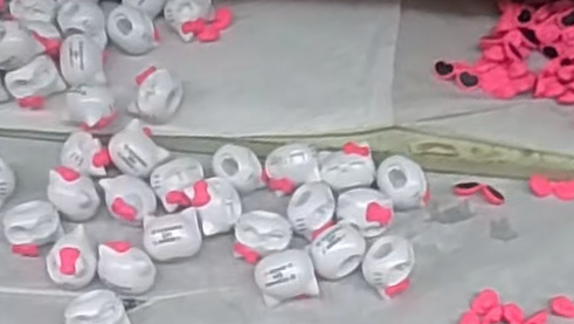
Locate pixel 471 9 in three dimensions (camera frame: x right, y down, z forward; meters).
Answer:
(0.097, -0.080, 0.452)

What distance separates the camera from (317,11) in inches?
17.61

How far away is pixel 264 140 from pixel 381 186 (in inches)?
2.40

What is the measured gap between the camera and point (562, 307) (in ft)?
1.21

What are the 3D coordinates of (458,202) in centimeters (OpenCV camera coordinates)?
(8.2, 2.0, 40.2)

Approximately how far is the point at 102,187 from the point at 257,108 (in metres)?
0.09

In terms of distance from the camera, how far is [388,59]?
1.383 feet

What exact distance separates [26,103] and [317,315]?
0.587 feet

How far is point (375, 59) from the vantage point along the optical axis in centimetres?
42.4

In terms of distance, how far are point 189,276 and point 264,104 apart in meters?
0.10

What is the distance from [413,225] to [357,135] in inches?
2.01

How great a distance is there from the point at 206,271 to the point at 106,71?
0.12 meters

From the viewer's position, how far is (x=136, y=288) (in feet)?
1.19

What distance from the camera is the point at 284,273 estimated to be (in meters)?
0.36

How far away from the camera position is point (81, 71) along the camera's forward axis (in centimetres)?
40.8

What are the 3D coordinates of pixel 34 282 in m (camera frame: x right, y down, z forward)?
(-0.115, 0.055, 0.371)

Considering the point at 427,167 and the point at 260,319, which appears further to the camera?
the point at 427,167

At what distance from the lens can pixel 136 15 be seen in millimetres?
426

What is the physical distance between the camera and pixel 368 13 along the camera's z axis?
44.5cm
